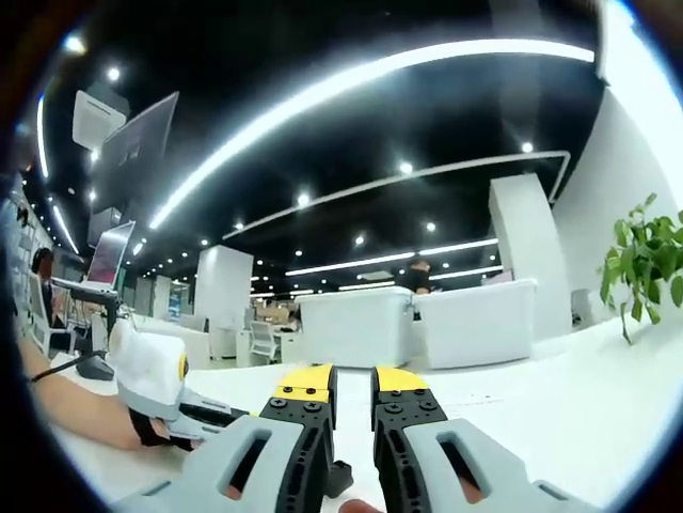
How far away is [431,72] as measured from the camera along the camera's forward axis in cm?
153.2

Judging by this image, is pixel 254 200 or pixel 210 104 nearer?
pixel 210 104

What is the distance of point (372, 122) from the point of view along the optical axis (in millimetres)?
2226

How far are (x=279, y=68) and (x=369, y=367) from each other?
7.883 ft

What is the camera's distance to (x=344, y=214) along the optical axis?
4008 millimetres

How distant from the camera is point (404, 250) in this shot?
4.947 metres

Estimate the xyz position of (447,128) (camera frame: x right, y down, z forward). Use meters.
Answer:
(1.116, -1.518, 2.203)

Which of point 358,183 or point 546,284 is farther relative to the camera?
point 358,183

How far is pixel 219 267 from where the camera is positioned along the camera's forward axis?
13.528ft

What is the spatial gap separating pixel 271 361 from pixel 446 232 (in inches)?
162.86

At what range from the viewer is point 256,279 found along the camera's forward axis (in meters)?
5.384

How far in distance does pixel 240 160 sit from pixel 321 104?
1428 mm

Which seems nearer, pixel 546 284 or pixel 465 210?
pixel 546 284

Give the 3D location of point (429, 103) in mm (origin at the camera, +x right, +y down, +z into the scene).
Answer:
(808, -1637, 1902)

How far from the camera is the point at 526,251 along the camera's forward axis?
2.132 meters

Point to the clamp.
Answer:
(337,478)

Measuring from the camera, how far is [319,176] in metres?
3.073

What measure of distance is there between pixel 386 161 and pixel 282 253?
11.856ft
